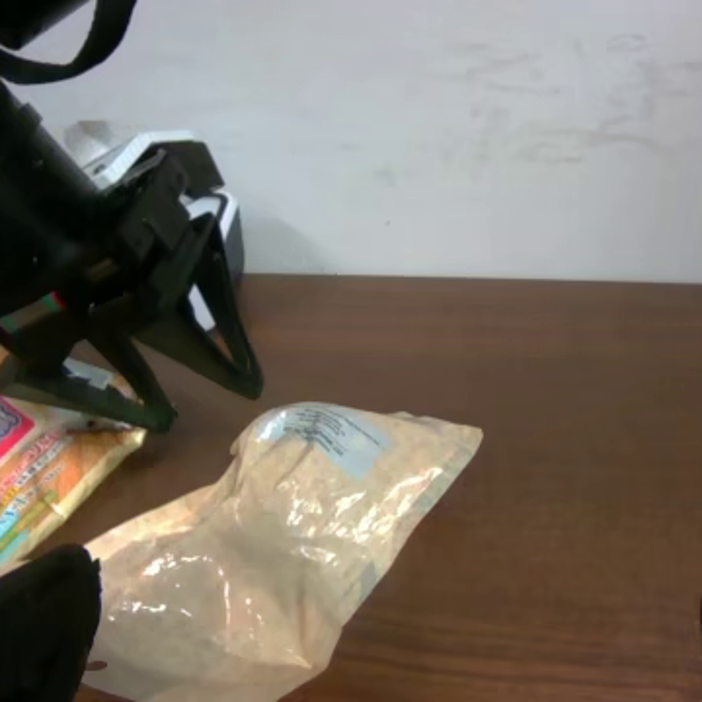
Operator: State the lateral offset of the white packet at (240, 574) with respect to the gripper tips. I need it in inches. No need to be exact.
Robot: left 3 inches
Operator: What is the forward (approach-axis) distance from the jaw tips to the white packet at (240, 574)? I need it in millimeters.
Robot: 146 millimeters
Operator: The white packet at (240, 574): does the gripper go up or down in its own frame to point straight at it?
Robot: down
